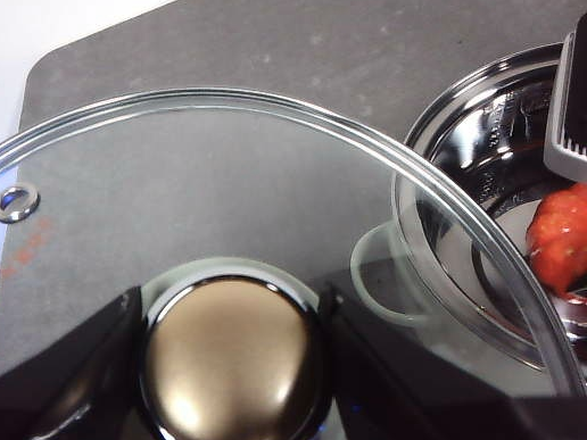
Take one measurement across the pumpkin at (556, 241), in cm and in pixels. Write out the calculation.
True size ≈ 7.1 cm
Endpoints: (556, 192), (556, 295)
Apparent size = 295 - 192 = 103 px
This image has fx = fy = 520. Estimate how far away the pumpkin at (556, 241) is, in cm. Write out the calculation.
Distance from the camera = focal length × true size / apparent size = 520 × 7.1 / 103 = 35.8 cm
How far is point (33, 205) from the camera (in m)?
0.21
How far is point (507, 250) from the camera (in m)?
0.17
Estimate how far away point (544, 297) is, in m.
0.16
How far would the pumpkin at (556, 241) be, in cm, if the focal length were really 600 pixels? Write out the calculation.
Distance from the camera = focal length × true size / apparent size = 600 × 7.1 / 103 = 41.4 cm
